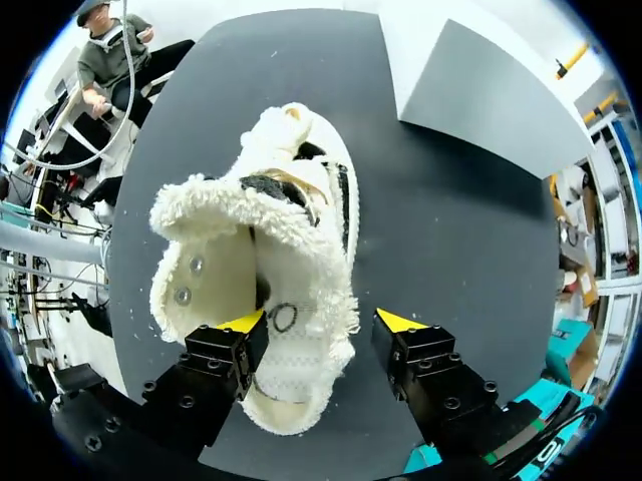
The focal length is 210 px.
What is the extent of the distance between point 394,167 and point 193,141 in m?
0.224

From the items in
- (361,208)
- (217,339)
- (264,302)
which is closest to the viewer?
(217,339)

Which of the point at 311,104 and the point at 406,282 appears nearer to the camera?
the point at 406,282

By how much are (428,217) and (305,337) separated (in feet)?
0.506

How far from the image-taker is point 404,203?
187 millimetres

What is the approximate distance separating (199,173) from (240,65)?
0.188 m

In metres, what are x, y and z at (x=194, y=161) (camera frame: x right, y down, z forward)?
(-0.139, -0.083, 0.190)

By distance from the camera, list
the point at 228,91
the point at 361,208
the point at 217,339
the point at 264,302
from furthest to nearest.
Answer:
the point at 228,91 > the point at 361,208 > the point at 264,302 > the point at 217,339

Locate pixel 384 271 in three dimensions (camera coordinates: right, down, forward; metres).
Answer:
(0.054, 0.028, 0.177)

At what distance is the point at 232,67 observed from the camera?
0.708 ft

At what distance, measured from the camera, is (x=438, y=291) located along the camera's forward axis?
175mm

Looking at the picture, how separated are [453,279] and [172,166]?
325 mm

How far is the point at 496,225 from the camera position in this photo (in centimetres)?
18.6

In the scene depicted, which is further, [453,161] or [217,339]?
[453,161]

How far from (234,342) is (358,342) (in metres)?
0.126

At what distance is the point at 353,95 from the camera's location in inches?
8.09

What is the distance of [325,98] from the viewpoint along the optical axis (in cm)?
20.4

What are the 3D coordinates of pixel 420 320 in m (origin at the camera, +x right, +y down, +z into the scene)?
(0.091, 0.076, 0.171)

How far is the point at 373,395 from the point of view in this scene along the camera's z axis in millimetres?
159

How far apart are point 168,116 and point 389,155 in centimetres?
29.8

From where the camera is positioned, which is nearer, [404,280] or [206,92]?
[404,280]

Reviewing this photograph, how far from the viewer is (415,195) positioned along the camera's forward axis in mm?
188

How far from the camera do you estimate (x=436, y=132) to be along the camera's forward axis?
20.1cm
